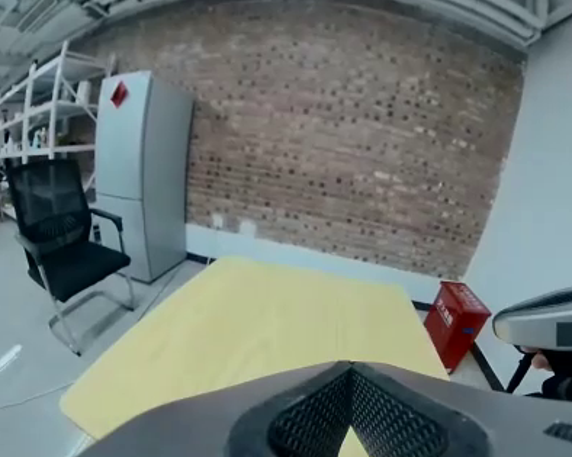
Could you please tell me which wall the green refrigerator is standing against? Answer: The refrigerator is actually light grey rather than green, and it stands against the brick wall.
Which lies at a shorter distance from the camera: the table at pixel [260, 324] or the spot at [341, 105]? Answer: the table at pixel [260, 324]
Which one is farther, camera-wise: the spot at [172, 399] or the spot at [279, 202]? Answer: the spot at [279, 202]
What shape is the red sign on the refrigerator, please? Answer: A diamond
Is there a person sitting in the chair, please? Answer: No, the chair is empty.
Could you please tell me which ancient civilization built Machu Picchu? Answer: The Inca civilization
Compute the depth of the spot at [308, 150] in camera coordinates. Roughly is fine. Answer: around 64 in
